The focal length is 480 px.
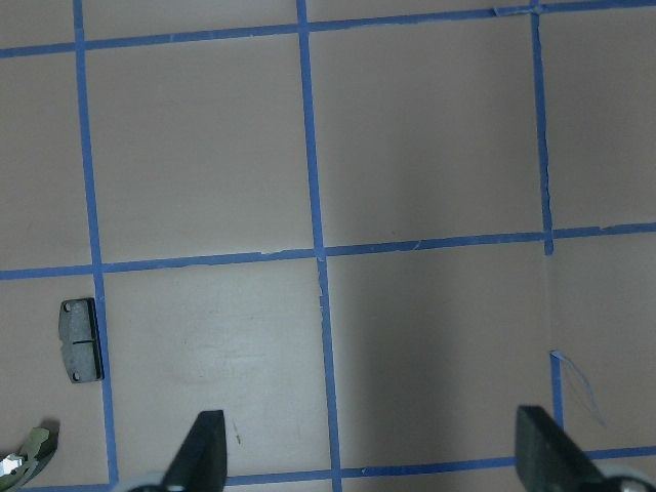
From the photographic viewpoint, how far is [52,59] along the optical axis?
0.51 m

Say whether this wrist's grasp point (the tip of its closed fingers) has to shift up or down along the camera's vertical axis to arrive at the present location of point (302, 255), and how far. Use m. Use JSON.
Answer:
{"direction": "up", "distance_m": 0.049}

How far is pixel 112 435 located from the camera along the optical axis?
512 millimetres

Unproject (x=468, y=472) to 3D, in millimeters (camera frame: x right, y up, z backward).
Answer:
(148, -240, -507)

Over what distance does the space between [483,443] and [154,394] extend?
0.36 meters

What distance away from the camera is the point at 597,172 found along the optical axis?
50.1 centimetres

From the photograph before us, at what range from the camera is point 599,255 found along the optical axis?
0.50 meters

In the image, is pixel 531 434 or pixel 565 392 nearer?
pixel 531 434

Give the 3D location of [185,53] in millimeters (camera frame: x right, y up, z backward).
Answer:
(-154, 206, -503)

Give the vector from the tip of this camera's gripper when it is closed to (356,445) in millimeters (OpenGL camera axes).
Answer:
(15, -154, -348)

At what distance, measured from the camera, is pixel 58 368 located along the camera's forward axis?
51.1cm

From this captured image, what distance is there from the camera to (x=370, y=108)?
1.648 feet

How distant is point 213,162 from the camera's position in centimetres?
50.5

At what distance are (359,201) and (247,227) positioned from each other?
0.12 m

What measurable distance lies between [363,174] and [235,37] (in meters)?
0.20

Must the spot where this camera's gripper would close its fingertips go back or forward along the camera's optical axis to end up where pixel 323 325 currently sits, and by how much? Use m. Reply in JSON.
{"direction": "forward", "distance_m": 0.347}

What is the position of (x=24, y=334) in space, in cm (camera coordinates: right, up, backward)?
(-33.0, -9.3, -51.0)

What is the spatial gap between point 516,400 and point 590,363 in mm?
88

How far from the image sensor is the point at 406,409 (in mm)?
507

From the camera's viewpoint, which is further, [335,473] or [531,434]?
[335,473]

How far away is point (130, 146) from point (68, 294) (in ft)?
0.57

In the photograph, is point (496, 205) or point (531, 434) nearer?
point (531, 434)

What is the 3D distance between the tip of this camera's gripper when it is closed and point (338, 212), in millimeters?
357

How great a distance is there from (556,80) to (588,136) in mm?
69

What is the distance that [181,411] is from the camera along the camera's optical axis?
0.51 m
